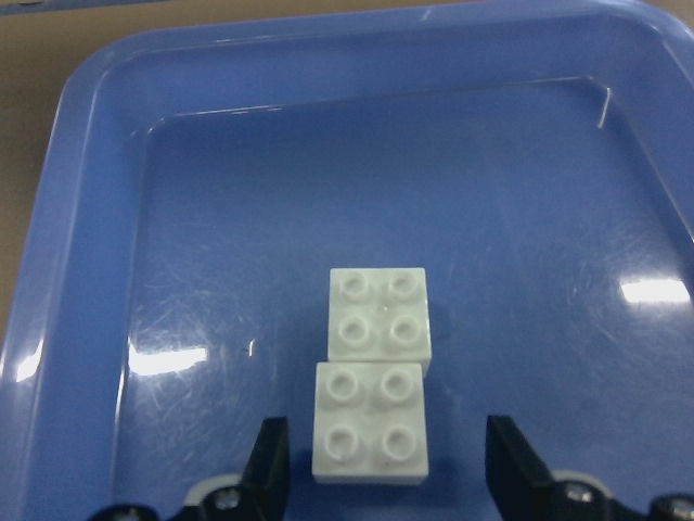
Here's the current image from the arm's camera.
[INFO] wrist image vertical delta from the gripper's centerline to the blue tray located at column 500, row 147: 10.0cm up
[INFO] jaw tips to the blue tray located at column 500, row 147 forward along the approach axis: 7.5cm
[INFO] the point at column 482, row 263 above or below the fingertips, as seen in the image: above
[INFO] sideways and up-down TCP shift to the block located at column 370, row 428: 0.6cm to the left, then 1.1cm up
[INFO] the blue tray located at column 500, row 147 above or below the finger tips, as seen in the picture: above
